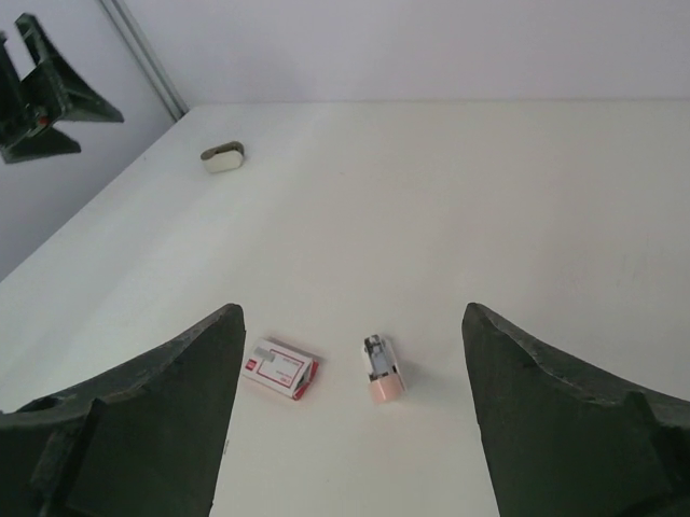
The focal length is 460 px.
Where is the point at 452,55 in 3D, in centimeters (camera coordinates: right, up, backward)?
(14.4, 27.2, -61.5)

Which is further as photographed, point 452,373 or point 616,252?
point 616,252

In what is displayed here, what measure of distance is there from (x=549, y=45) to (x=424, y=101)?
18.6 centimetres

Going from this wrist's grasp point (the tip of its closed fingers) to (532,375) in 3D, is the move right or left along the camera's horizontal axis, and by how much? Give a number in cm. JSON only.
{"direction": "right", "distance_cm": 3.4}

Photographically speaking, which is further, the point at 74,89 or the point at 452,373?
the point at 74,89

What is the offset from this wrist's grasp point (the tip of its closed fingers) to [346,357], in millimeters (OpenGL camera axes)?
(-1, -72, -273)

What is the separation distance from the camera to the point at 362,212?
55.2 cm

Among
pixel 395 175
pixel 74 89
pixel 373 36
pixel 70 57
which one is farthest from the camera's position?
pixel 70 57

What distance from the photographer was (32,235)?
0.784 m

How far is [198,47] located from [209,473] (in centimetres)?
85.2

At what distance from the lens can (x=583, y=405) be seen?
0.072m

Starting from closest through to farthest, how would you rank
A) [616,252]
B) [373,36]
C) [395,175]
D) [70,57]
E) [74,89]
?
1. [616,252]
2. [74,89]
3. [395,175]
4. [373,36]
5. [70,57]

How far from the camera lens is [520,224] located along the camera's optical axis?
0.464 m

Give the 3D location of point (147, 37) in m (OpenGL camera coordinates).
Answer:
(-0.365, 0.409, -0.860)

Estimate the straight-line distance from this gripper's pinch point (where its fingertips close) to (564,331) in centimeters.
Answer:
28.9

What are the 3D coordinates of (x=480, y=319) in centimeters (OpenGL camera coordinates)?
(3.8, -1.7, -12.7)

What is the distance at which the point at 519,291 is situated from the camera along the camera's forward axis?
1.353 ft

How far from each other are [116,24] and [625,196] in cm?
87.3

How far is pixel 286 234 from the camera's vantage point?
0.569 m

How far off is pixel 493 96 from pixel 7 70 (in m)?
0.555

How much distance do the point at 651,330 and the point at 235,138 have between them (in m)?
0.657

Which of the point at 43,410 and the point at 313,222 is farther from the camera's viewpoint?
the point at 313,222

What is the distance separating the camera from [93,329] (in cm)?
56.2

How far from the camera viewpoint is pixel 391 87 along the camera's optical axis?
696mm

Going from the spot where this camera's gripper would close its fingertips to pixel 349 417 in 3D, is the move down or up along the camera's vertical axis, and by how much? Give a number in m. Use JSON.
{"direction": "down", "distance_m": 0.114}

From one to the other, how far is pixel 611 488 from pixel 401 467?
30.5 centimetres

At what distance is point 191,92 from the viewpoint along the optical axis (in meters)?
0.914
